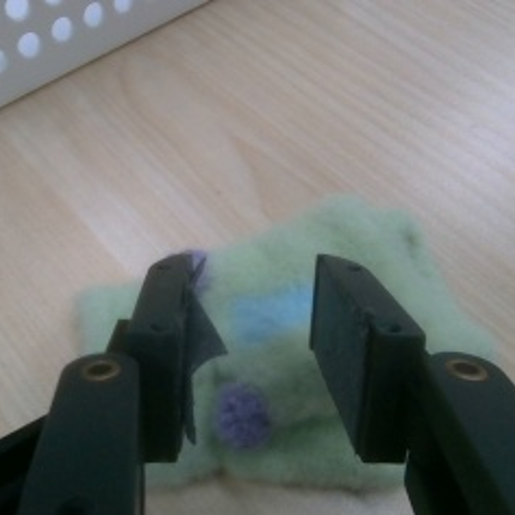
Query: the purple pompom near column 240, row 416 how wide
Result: Approximately 0.013 m.
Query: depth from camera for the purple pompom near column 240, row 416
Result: Approximately 0.115 m.
